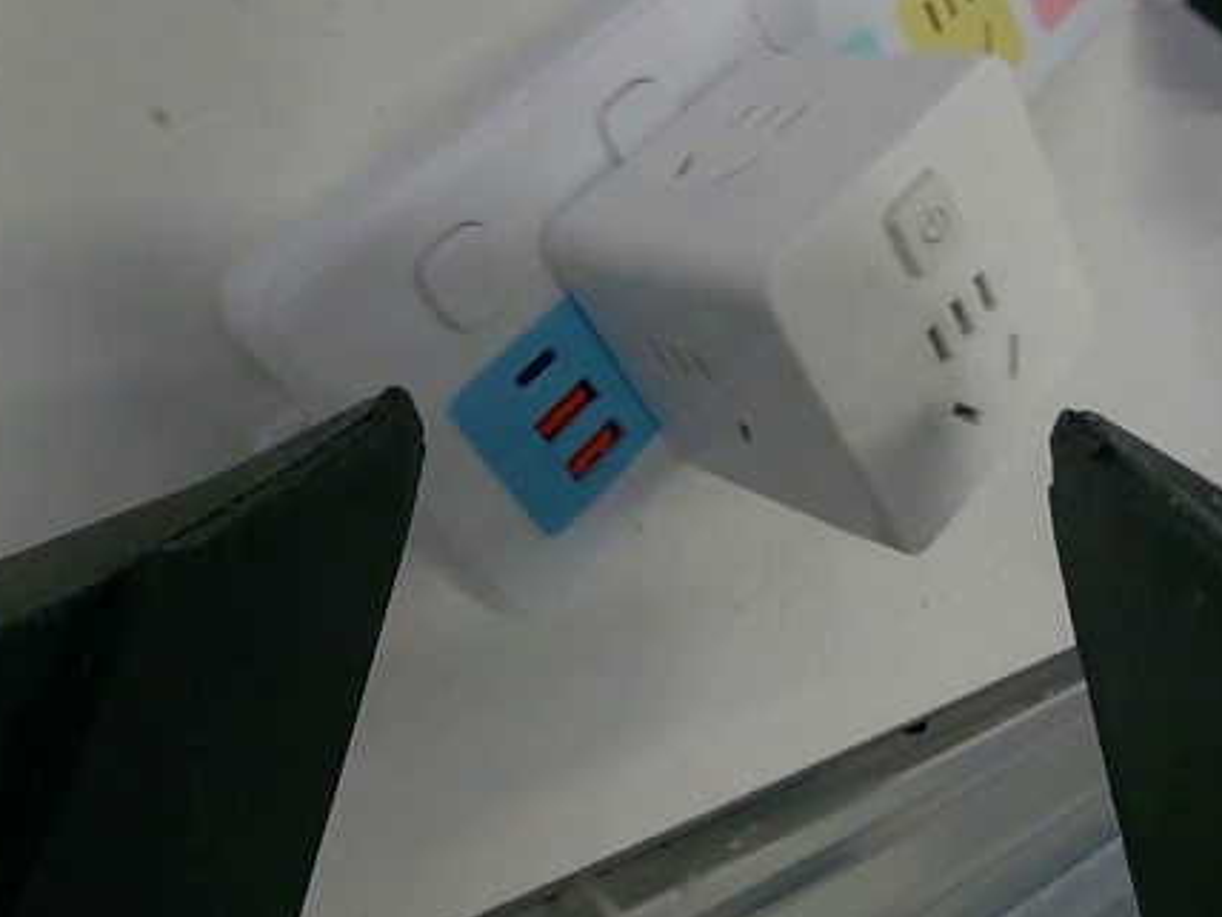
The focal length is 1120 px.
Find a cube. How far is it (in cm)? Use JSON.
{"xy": [852, 304], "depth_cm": 15.9}
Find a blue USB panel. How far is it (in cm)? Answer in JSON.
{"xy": [561, 418], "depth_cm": 20.2}
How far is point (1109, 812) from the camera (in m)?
0.390
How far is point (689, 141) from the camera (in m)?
0.193
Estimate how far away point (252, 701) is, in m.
0.104
